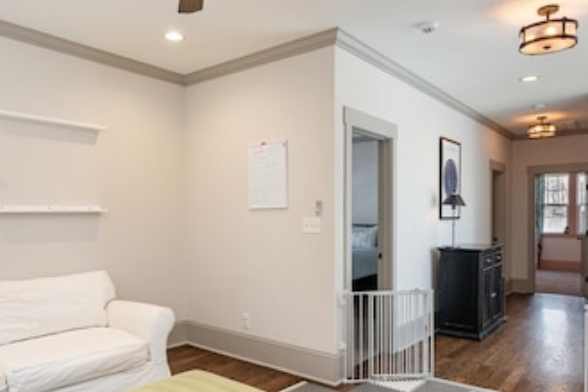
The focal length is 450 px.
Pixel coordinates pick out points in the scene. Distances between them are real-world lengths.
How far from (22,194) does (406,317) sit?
3.33 meters

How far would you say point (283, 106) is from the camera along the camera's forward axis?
3.75 meters

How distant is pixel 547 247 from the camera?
35.7 feet

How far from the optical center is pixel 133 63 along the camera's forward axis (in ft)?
13.1

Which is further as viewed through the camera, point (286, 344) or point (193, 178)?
point (193, 178)

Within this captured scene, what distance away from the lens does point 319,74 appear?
3561mm

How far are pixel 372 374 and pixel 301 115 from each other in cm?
211

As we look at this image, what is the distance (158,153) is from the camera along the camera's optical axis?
4198mm

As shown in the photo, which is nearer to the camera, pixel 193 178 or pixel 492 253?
pixel 193 178

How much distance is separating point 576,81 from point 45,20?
16.2 ft

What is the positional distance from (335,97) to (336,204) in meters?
0.81

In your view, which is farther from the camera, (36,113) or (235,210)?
(235,210)

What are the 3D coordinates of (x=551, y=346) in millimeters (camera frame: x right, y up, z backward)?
(2473, -1472, -4531)

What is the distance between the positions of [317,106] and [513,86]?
2682 millimetres

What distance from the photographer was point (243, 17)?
321cm

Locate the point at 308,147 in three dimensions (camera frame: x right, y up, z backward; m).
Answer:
(0.09, 0.37, -3.59)

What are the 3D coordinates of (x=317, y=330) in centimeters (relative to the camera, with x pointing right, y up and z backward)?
(16, -105, -350)

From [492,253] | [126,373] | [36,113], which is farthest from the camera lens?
[492,253]

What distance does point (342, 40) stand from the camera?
3.53m

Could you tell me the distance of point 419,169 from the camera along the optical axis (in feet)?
15.8

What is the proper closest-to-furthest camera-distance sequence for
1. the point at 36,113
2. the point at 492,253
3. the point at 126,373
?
the point at 126,373 → the point at 36,113 → the point at 492,253

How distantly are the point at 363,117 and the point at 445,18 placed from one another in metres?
0.90

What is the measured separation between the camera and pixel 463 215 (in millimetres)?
5949
